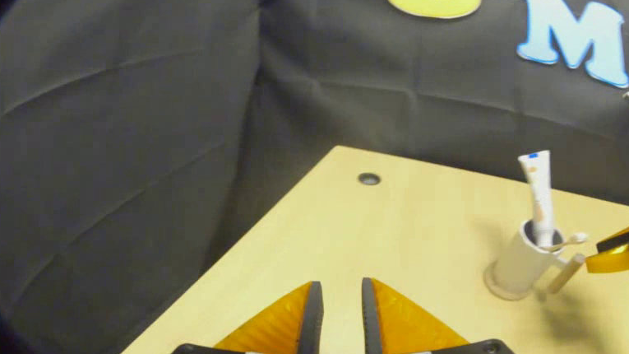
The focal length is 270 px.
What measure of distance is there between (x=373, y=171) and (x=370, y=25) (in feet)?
1.803

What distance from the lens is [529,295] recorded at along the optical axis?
0.270m

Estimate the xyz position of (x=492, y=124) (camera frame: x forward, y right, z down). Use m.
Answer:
(0.635, 0.529, -0.178)

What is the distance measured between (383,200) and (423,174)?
0.176 m

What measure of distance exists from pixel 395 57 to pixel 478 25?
0.300 meters

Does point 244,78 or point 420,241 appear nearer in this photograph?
point 420,241

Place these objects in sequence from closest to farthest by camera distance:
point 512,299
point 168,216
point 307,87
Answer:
point 512,299
point 168,216
point 307,87

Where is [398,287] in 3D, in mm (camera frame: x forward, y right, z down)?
(330, 116, 182)

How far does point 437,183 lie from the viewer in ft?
1.897

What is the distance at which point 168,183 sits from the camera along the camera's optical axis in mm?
753

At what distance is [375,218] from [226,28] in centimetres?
89.7

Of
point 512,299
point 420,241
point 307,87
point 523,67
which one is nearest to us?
point 512,299

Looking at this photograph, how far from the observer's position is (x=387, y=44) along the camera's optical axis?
0.700 meters

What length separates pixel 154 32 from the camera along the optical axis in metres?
0.547

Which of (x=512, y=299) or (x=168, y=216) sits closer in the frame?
(x=512, y=299)

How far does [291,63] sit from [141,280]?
1.017 metres

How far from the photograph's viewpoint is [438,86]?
0.674 metres

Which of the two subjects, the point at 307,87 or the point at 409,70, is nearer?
the point at 409,70

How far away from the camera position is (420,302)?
11.95 inches

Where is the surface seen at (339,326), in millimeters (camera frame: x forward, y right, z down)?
(279, 25, 215)

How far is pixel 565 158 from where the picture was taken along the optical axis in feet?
1.746

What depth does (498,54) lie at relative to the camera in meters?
0.540

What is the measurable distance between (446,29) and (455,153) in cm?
44.9
